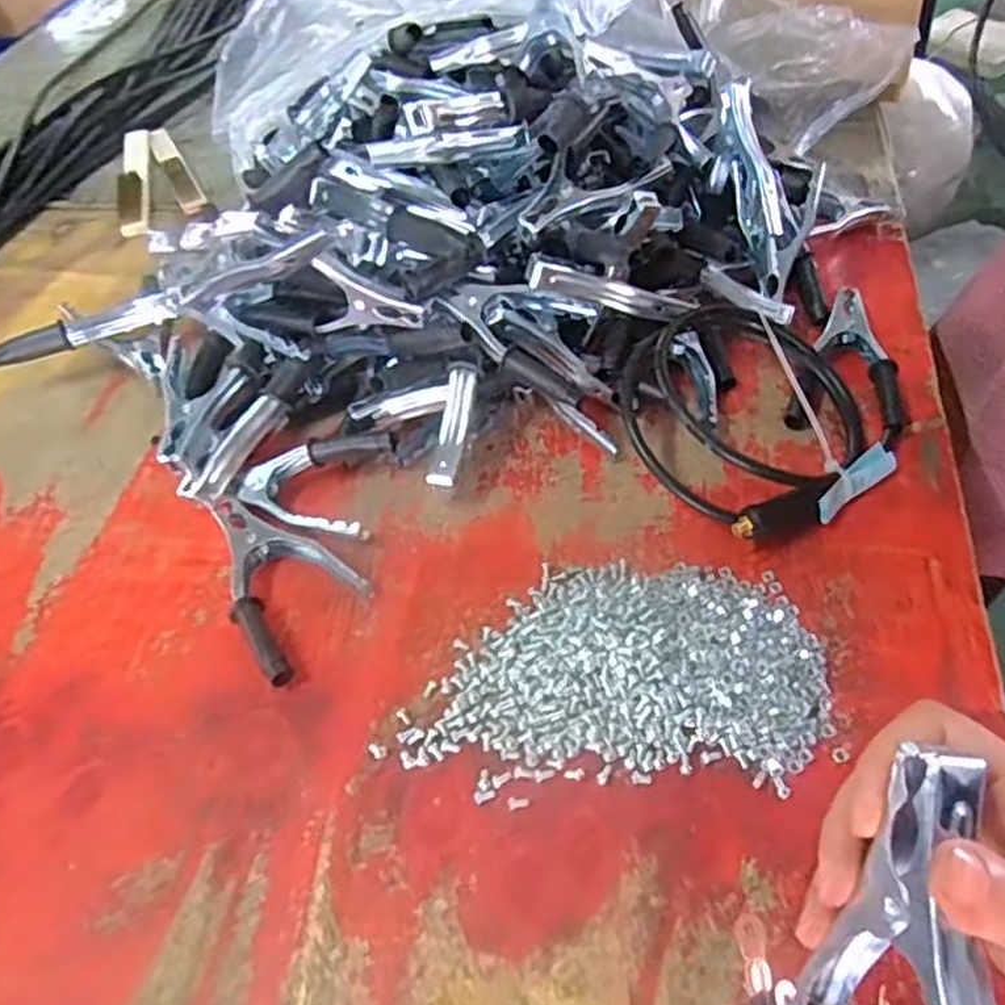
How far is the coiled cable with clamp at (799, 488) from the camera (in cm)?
59.1
